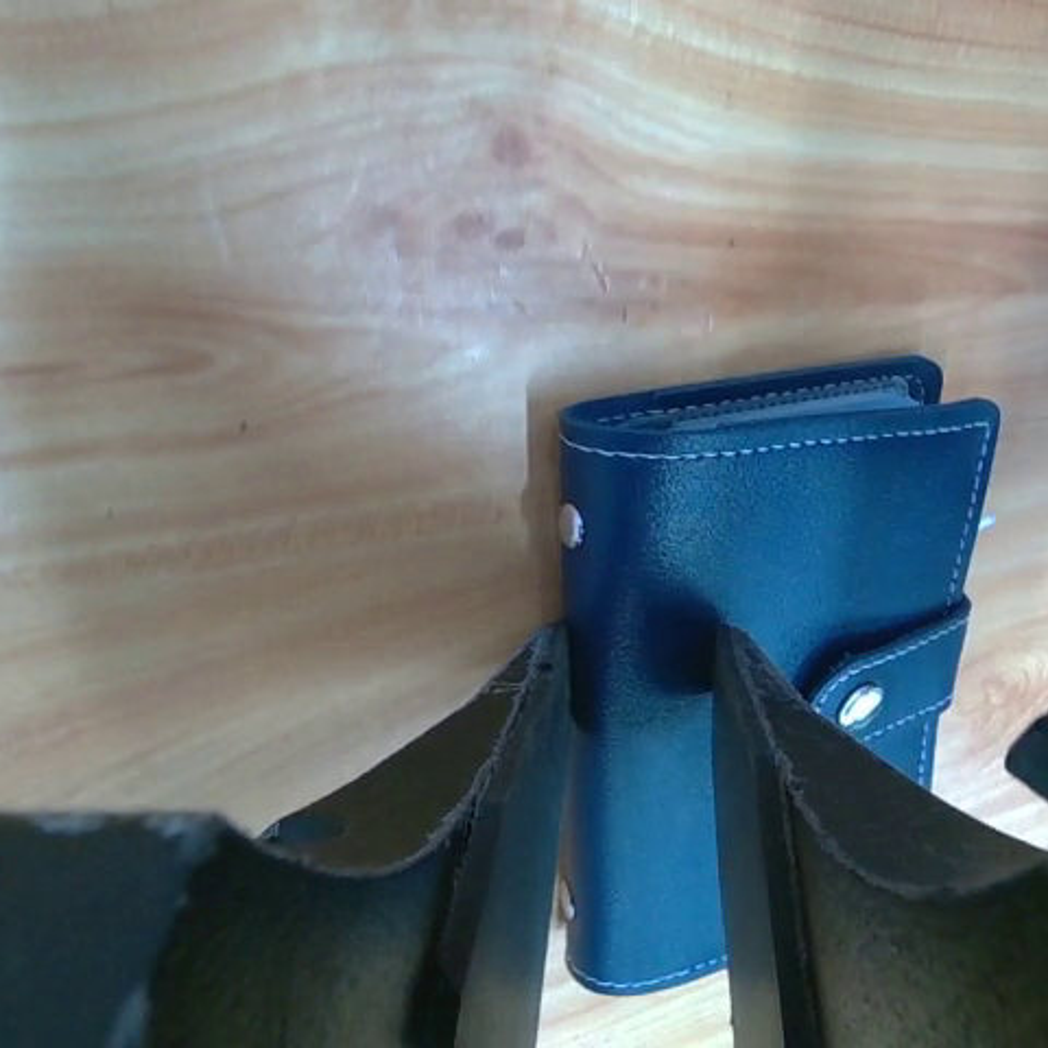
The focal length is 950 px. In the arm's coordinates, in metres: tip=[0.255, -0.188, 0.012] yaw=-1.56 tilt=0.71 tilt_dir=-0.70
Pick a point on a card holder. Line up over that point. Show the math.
Card holder: at (773, 492)
Spot straight below the gripper: (636, 643)
Error right in the picture ≈ 0.020 m
Error up in the picture ≈ 0.024 m
Picture right, in the arm's axes = (cos(yaw), sin(yaw)) = (cos(-1.56), sin(-1.56)) = (0.011, -1.000)
Picture up, in the arm's axes = (-sin(yaw), cos(yaw)) = (1.000, 0.011)
Move = error right × picture right + error up × picture up = 0.020 × (0.011, -1.000) + 0.024 × (1.000, 0.011) = (0.024, -0.020) m
Goal = tip + move = (0.255, -0.188) + (0.024, -0.020) = (0.279, -0.208) m
Distance to move = √(0.024² + (-0.020)²) = 0.031 m
Lined up before moving (within 0.02 m)? 0.031 ≥ 0.02, so no
